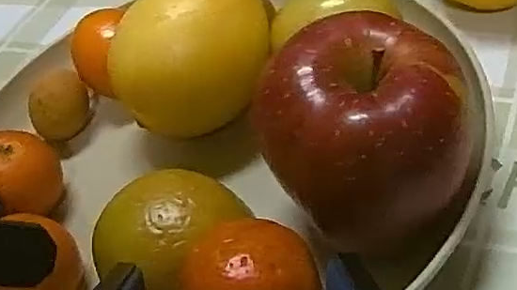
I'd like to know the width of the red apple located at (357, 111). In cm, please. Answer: It measures about 5.6 centimeters.
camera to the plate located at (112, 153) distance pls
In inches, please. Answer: Roughly 10.6 inches from the viewpoint.
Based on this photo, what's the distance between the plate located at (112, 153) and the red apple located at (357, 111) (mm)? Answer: Around 125 millimeters.
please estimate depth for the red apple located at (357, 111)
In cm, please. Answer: 17.2 centimeters, roughly.
